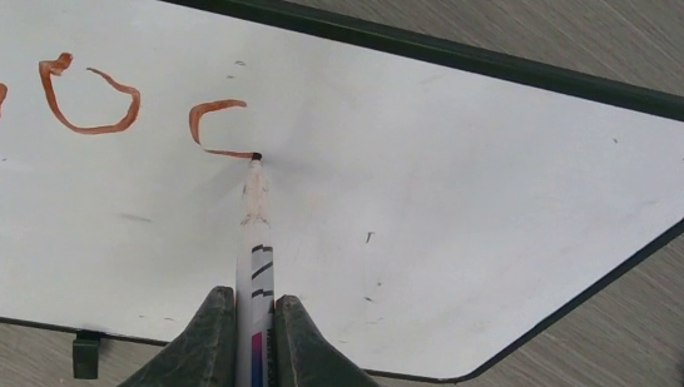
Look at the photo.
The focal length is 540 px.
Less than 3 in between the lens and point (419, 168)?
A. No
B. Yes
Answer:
A.
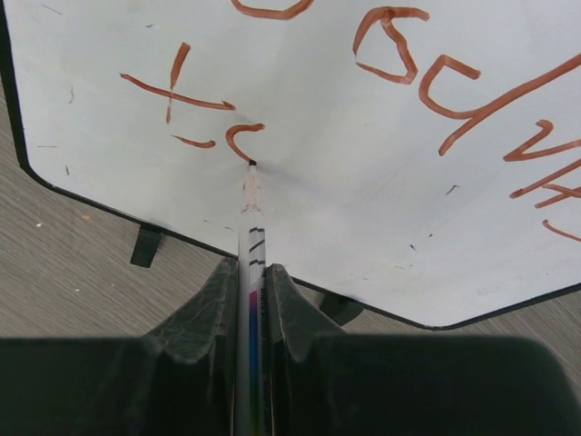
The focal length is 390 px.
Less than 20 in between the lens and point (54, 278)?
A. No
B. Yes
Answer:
B.
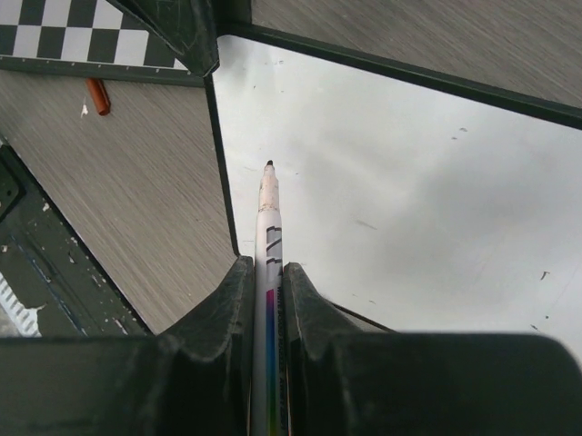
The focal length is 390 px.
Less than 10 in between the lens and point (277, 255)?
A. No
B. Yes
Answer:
B.
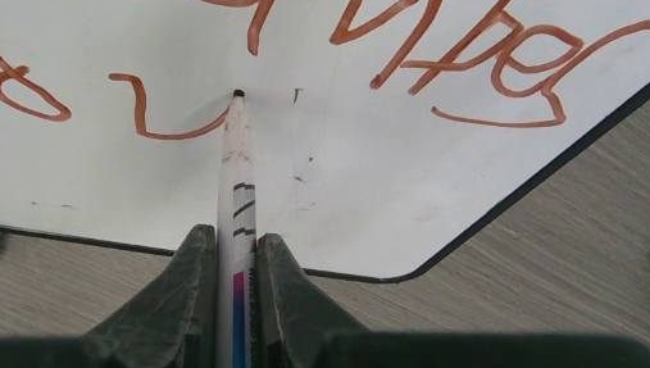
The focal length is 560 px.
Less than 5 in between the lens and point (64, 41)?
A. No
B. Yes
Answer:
A.
